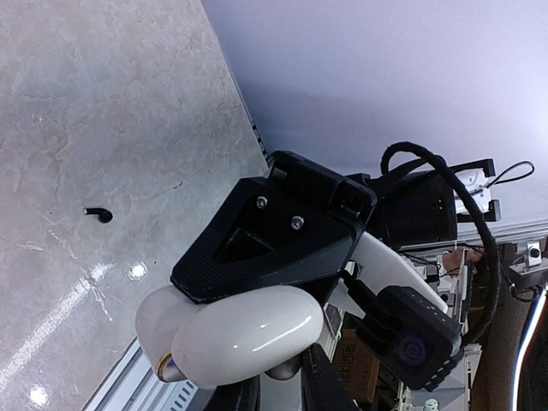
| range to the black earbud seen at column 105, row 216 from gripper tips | 0.263 m |
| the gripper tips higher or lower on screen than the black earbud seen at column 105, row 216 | lower |
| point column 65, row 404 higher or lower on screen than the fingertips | lower |
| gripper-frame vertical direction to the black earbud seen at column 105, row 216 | down |
